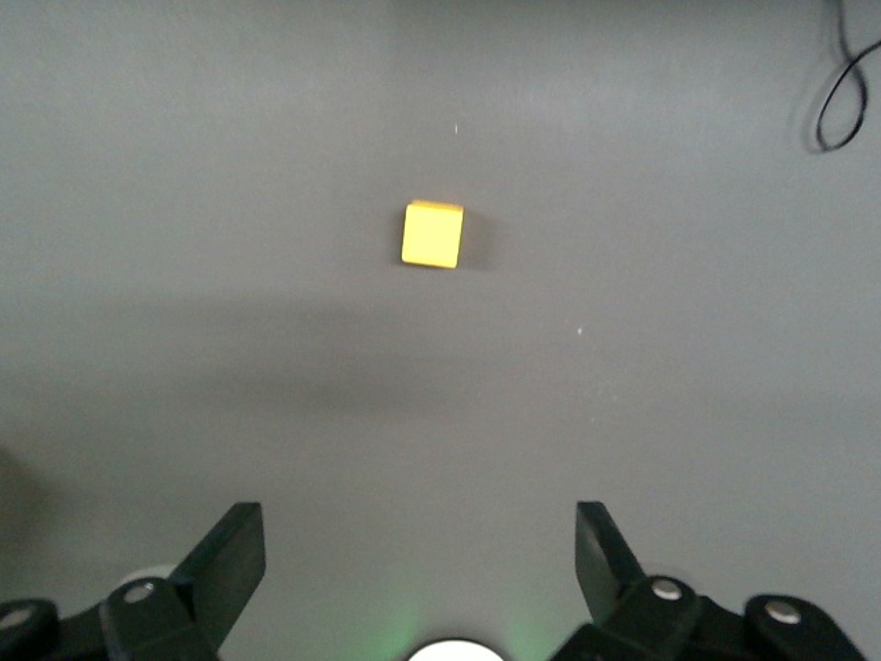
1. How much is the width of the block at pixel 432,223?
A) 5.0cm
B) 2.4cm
A
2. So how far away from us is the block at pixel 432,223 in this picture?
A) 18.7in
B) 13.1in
A
